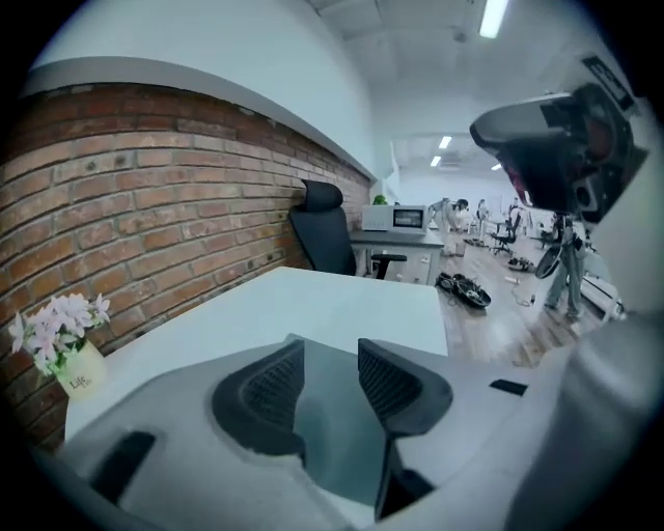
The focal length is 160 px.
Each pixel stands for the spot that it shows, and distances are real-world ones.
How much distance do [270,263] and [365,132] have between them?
1.866m

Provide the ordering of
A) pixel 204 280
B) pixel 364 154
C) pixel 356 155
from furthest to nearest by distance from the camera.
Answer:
pixel 364 154 > pixel 356 155 > pixel 204 280

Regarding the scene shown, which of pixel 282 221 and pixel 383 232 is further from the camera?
pixel 383 232

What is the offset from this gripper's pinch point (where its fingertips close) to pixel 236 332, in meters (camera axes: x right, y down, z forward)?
(-0.216, 0.094, 0.186)

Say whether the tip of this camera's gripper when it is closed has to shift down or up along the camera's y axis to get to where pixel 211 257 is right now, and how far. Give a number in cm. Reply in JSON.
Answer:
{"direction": "up", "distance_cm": 7.7}

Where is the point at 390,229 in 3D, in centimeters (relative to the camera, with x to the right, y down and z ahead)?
(57.2, -34.0, 144.7)

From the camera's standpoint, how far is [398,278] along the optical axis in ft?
7.244

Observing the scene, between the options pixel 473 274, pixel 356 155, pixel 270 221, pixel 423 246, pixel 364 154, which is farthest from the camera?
pixel 473 274

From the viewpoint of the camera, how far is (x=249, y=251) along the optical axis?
60.3 centimetres

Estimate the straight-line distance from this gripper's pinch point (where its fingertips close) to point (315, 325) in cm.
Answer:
22.2

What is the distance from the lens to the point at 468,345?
90.4cm

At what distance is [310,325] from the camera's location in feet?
1.039

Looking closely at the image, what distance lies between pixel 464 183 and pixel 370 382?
226.71 inches

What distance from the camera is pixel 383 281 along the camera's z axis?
0.471m

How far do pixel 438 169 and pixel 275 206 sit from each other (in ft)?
17.170

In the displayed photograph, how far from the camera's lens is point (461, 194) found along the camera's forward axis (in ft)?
12.048

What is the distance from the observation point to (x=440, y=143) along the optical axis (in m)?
3.230

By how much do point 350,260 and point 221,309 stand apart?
83.0 centimetres

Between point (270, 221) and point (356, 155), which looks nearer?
point (270, 221)

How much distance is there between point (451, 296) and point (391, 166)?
2.003m

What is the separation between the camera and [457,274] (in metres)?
1.738

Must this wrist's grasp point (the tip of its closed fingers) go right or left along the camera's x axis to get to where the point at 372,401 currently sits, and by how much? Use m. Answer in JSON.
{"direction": "right", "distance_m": 0.018}

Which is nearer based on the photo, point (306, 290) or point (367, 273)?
point (306, 290)

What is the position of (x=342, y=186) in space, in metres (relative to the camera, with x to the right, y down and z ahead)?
(0.106, -0.738, 1.378)

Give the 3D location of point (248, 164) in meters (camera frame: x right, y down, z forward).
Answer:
(-0.339, -0.412, 0.534)

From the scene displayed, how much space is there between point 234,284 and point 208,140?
538 mm

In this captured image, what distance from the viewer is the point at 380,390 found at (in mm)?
74
